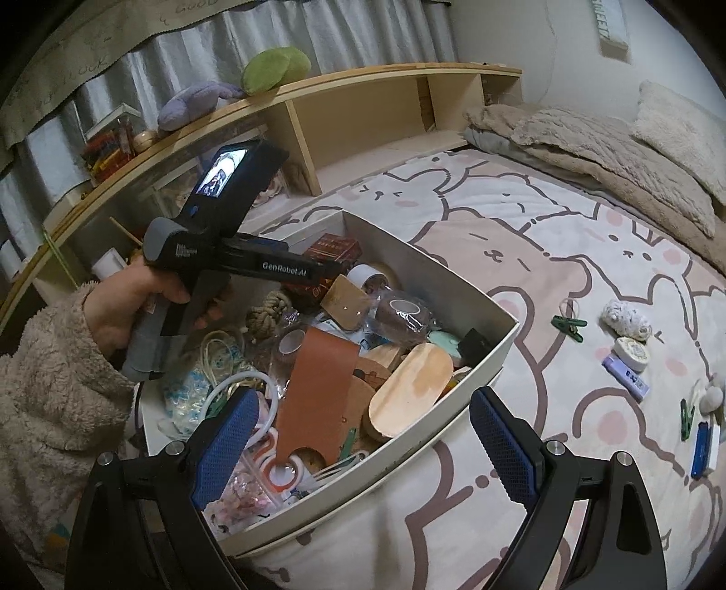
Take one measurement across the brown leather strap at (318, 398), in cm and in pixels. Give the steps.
Actual span ≈ 4.5 cm
Edge pixels: (285, 393), (346, 404)
Apparent span = √((346 - 285)² + (404 - 393)²) = 62 px
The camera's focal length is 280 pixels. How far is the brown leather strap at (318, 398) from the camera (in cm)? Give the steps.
Distance = focal length · actual span / apparent span = 280 · 4.5 / 62 = 20.3 cm
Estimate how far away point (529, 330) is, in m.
0.314
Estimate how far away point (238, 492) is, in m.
0.159
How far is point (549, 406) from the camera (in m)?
0.240
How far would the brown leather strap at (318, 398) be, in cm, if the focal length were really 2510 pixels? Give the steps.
Distance = focal length · actual span / apparent span = 2510 · 4.5 / 62 = 182.2 cm
